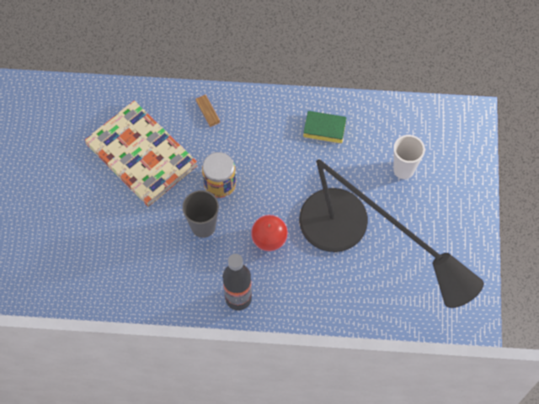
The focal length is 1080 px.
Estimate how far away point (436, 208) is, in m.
2.482
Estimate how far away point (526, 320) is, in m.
3.297
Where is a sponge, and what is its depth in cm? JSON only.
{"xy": [324, 126], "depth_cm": 253.9}
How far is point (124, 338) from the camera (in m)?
1.958
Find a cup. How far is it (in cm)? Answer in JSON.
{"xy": [201, 212], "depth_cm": 245.6}
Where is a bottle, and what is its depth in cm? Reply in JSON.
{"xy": [237, 284], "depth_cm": 224.2}
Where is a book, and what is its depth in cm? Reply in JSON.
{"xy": [141, 153], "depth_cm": 251.3}
